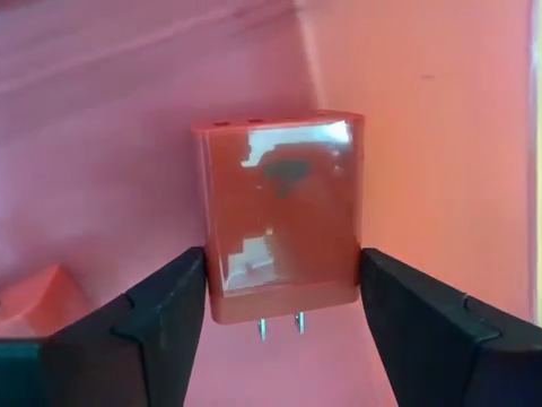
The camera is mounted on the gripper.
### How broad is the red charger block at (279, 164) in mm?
41

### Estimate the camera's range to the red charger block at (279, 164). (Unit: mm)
93

